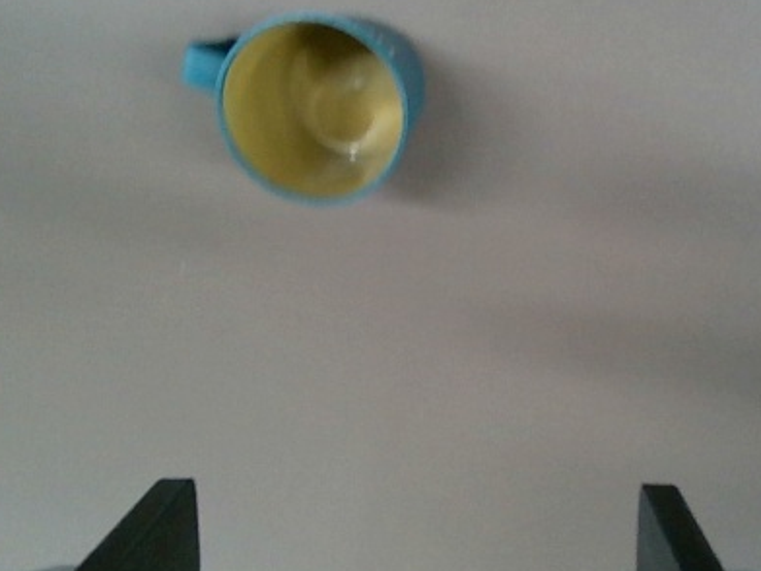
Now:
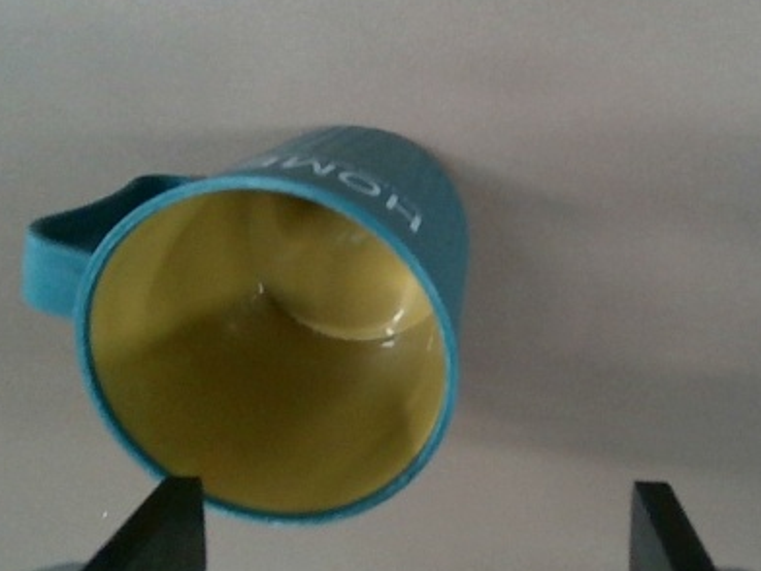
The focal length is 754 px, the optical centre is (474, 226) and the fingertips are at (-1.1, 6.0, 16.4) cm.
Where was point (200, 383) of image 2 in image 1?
[264, 141]
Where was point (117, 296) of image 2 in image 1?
[236, 78]
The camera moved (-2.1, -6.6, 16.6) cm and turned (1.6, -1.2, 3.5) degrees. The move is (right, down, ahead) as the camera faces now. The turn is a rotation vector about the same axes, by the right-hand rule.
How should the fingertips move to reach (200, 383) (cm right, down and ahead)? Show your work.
In image 1: (264, 141)
Lens distortion: small
Without the rotation = (264, 141) rotated by (-1.6, 1.2, -3.5) degrees = (277, 175)
Parallax in y = 175 - 383 = -208 px
Pixels from centre = 175 - 226 = -51 px
Depth = (focal length · move down - pixels from centre · move ahead) / parallax = (754 · (-6.6) - (-51) · 16.6) / (-208) = (-4976.4 - (-846.6)) / (-208) = -4129.8 / (-208) = 19.9 cm
Right of the camera = (x - centre x) · depth / focal length = (200 - 474) · 19.9 / 754 = -7.2 cm
Down from the camera = (y - centre y) · depth / focal length = (383 - 226) · 19.9 / 754 = 4.1 cm
Offset = (right, down, depth) - fingertips = (-7.2, 4.1, 19.9) - (-1.1, 6.0, 16.4) = (-6.1, -1.9, 3.5) cm
Would closing now pinch that exact spot? no
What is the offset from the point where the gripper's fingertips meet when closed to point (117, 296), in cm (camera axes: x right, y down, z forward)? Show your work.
In image 1: (236, 78)
Lens distortion: small
Without the rotation = (236, 78) rotated by (-1.6, 1.2, -3.5) degrees = (247, 115)
Parallax in y = 115 - 296 = -181 px
Pixels from centre = 115 - 226 = -111 px
Depth = (focal length · move down - pixels from centre · move ahead) / parallax = (754 · (-6.6) - (-111) · 16.6) / (-181) = (-4976.4 - (-1842.6)) / (-181) = -3133.8 / (-181) = 17.3 cm
Right of the camera = (x - centre x) · depth / focal length = (117 - 474) · 17.3 / 754 = -8.2 cm
Down from the camera = (y - centre y) · depth / focal length = (296 - 226) · 17.3 / 754 = 1.6 cm
Offset = (right, down, depth) - fingertips = (-8.2, 1.6, 17.3) - (-1.1, 6.0, 16.4) = (-7.1, -4.4, 0.9) cm
Would closing now pinch that exact spot? no
